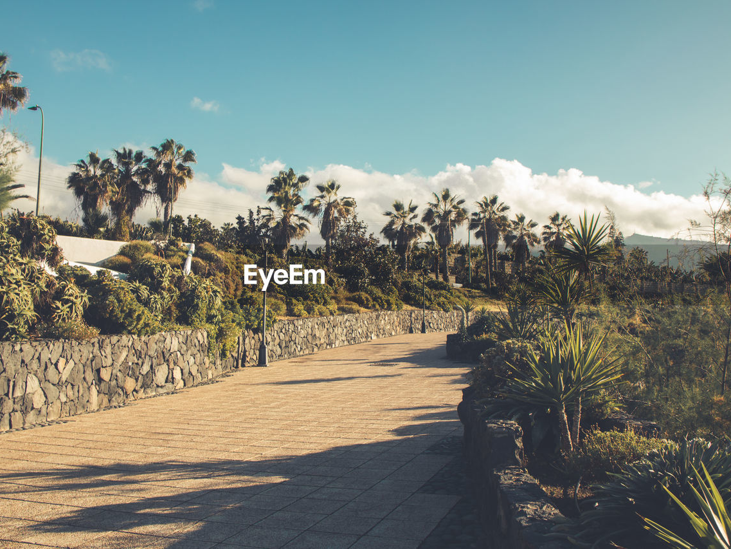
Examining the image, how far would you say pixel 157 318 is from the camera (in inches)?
605

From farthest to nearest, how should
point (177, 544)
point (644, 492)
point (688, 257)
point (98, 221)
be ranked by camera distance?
point (98, 221), point (688, 257), point (177, 544), point (644, 492)

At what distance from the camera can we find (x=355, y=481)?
21.5 feet

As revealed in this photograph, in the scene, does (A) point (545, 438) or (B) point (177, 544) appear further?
(A) point (545, 438)

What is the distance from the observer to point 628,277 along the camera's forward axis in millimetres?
12925

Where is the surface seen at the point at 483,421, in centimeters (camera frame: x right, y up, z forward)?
(142, -177, 606)

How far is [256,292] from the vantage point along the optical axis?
30.1 metres

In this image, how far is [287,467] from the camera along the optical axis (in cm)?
728

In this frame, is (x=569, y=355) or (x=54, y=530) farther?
(x=569, y=355)

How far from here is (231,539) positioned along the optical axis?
4.78 meters

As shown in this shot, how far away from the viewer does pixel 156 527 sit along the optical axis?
506 centimetres

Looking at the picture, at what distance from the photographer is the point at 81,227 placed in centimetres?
3950

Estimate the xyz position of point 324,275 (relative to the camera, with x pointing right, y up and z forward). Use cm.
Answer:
(-321, -10, 3828)

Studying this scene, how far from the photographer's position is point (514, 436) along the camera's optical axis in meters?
5.16

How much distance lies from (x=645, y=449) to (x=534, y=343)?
5.69m

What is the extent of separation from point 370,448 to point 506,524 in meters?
4.63

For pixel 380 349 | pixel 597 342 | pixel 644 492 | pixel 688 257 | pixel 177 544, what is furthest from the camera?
pixel 380 349

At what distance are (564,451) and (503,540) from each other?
2253 mm

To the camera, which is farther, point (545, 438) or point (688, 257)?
point (688, 257)

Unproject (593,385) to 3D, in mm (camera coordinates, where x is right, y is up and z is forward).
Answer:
(2704, -1317, 6005)

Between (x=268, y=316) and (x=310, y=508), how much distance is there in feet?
59.2

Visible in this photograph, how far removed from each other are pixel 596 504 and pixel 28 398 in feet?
35.8

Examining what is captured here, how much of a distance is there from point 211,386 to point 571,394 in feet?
41.5
